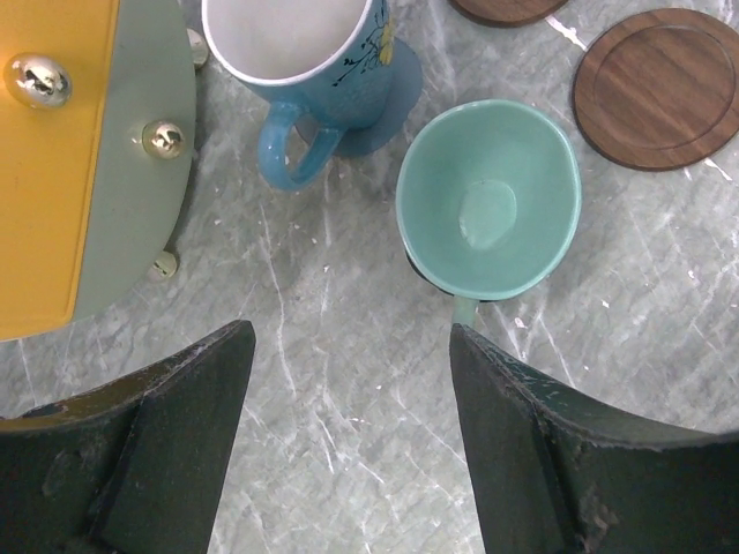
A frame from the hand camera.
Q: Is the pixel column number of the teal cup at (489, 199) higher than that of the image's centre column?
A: yes
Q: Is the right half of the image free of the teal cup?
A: no
